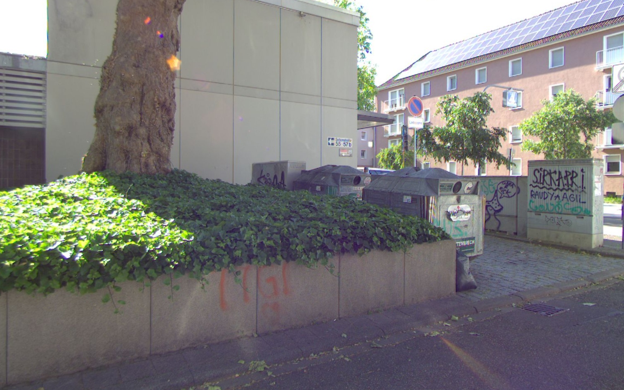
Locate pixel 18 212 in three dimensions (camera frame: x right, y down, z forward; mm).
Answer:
(-2647, 150, 3580)

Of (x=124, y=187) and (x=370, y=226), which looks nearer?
(x=370, y=226)

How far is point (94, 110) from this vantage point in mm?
6670

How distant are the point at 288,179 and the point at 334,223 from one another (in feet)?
16.1

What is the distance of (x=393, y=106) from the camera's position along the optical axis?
47.0 metres

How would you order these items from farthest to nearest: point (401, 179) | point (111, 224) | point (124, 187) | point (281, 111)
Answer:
point (281, 111) → point (401, 179) → point (124, 187) → point (111, 224)

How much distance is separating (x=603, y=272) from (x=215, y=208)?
6539mm

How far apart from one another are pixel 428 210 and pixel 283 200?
87.4 inches

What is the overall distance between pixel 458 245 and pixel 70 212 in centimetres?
548

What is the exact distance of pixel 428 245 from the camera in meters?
5.35

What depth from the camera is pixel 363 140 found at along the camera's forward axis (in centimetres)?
6421

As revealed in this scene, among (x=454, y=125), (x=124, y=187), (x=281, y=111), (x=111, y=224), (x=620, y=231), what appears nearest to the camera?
(x=111, y=224)

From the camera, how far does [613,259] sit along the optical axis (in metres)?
8.00

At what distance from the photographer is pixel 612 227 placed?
38.7 ft

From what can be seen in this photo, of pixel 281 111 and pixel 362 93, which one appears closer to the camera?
pixel 281 111

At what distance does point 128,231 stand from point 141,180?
2.79 m

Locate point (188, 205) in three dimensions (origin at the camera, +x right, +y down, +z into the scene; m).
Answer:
(-1.49, 0.12, 4.87)

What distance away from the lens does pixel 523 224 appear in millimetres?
10304

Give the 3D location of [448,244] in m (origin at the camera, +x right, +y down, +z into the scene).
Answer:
(2.06, 0.71, 6.23)

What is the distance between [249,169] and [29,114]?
5.58 meters

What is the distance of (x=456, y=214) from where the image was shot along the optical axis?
21.3ft

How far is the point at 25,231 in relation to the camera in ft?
10.6

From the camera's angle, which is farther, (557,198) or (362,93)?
(362,93)
